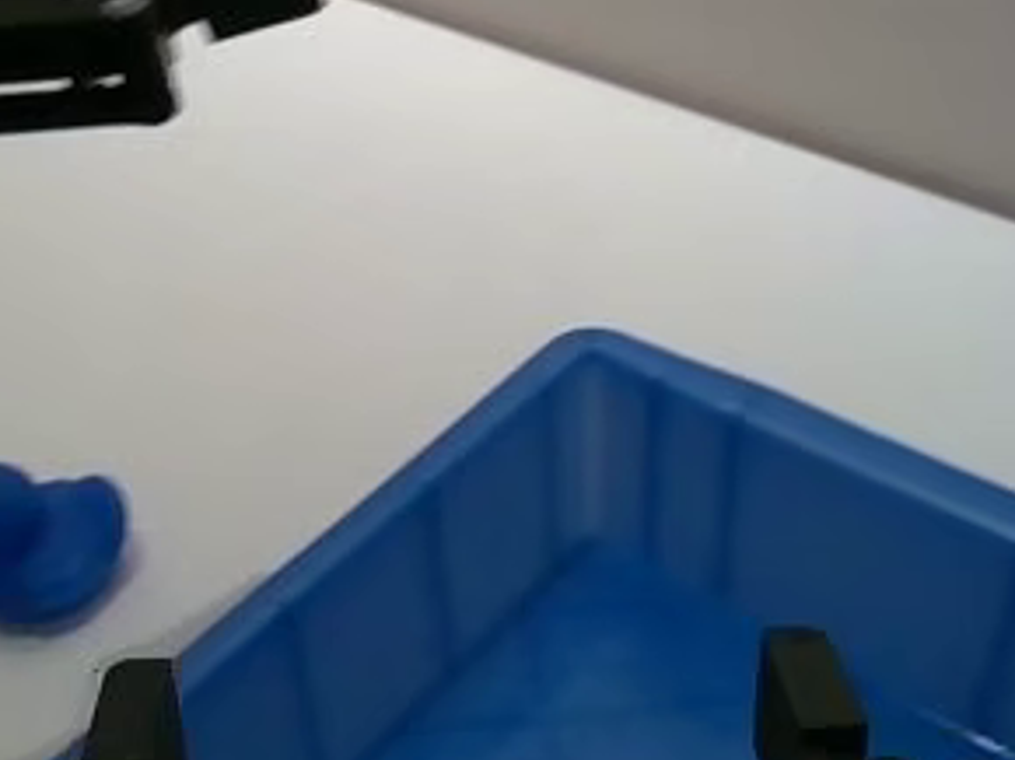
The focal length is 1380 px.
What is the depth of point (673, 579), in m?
0.38
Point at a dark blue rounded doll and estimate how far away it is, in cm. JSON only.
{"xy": [33, 544], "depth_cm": 38.2}
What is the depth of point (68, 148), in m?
0.60
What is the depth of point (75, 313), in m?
0.51
